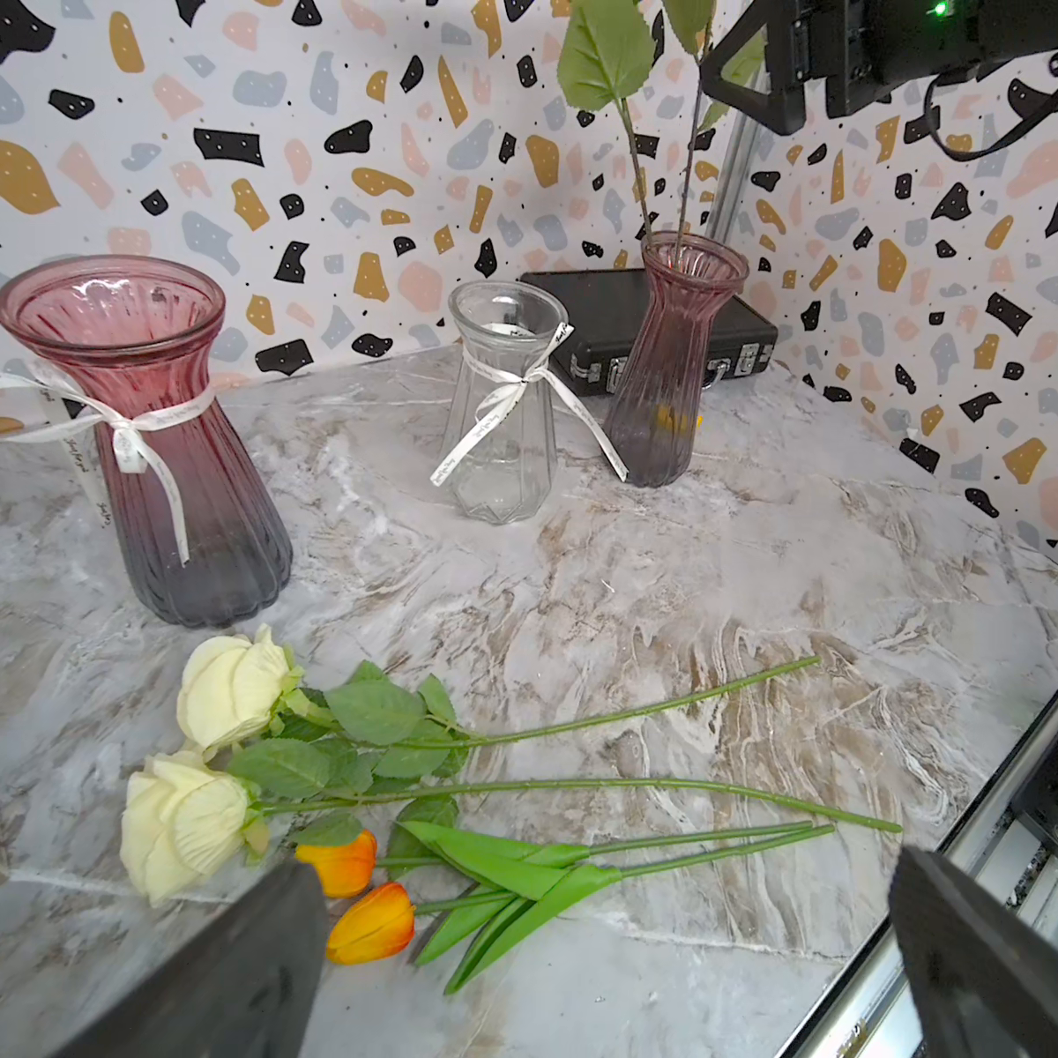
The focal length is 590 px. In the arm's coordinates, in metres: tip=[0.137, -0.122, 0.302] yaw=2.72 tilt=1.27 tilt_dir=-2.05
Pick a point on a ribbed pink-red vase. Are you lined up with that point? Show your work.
Ribbed pink-red vase: at (140, 438)
Going straight down, the gripper lands: below the image
Error right in the image ≈ -0.239 m
Error up in the image ≈ 0.242 m
Image right, in the arm's axes = (cos(yaw), sin(yaw)) = (cos(2.72), sin(2.72)) = (-0.912, 0.409)
Image up, in the arm's axes = (-sin(yaw), cos(yaw)) = (-0.409, -0.912)
Move = error right × image right + error up × image up = -0.239 × (-0.912, 0.409) + 0.242 × (-0.409, -0.912) = (0.119, -0.318) m
New position = tip + move = (0.137, -0.122) + (0.119, -0.318) = (0.256, -0.440) m
Distance to move = √(0.119² + (-0.318)²) = 0.340 m
Lined up (within 0.02 m)? 0.340 ≥ 0.02, so no
